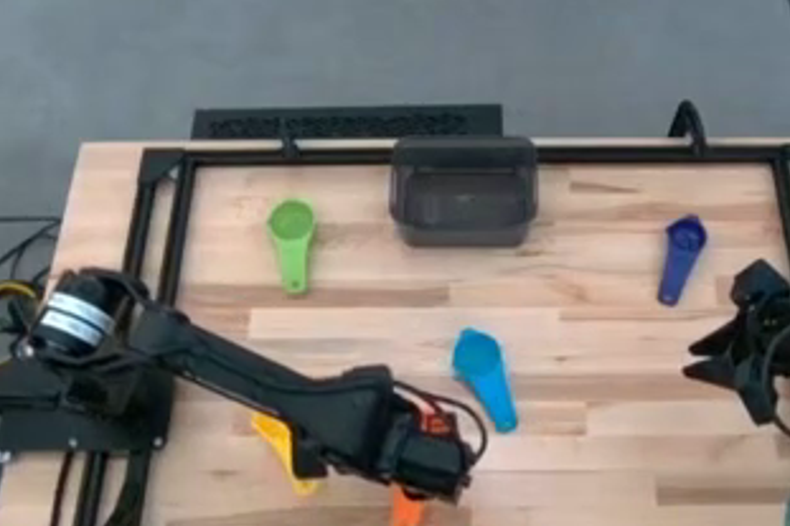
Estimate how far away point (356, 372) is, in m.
0.886
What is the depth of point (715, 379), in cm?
80.6
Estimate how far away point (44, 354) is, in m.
0.663
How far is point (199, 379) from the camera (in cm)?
66.5
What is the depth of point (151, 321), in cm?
65.4
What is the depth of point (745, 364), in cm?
73.4
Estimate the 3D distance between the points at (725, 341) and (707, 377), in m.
0.056
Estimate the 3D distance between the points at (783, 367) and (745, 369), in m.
0.072
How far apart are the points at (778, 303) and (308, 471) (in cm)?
51.3
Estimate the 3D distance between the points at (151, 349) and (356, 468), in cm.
20.3
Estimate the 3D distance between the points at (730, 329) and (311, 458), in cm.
46.7
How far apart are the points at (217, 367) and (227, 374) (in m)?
0.010
